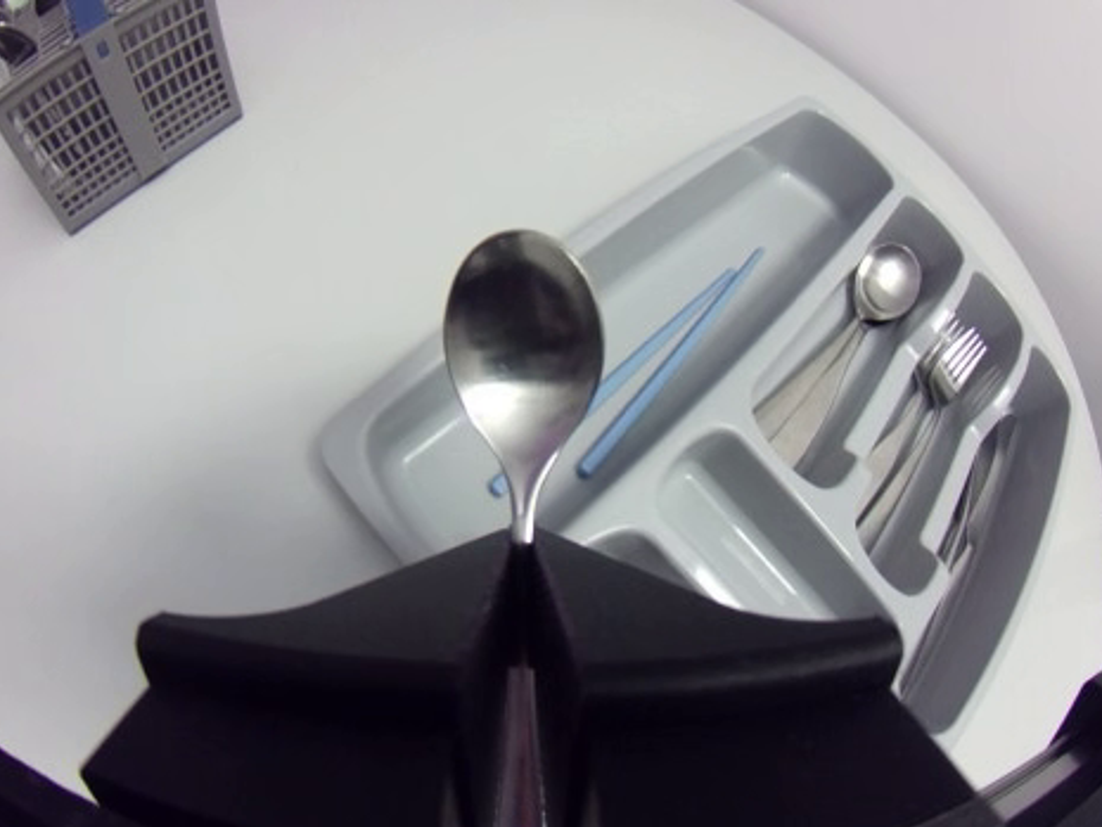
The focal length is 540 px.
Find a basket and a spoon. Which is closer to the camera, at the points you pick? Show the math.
Basket: at (119, 95), depth: about 19.5 cm
Spoon: at (520, 311), depth: about 9.8 cm
Compare the depths: 9.8 < 19.5
Closer: spoon
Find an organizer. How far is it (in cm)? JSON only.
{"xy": [731, 522], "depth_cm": 20.8}
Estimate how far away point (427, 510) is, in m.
0.21
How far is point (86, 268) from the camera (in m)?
0.23
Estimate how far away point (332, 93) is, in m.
0.30
